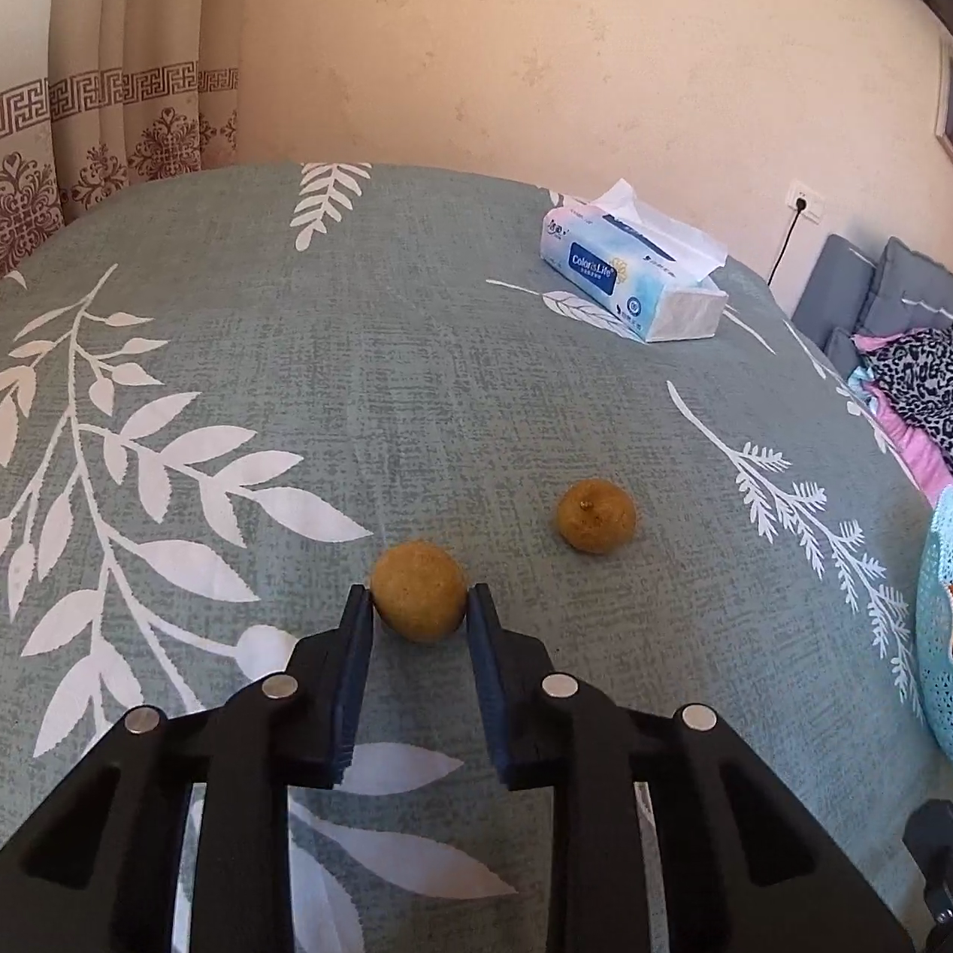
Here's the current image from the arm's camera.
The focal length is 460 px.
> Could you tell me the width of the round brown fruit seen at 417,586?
I'd estimate 1.1 inches.
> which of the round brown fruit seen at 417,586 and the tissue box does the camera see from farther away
the tissue box
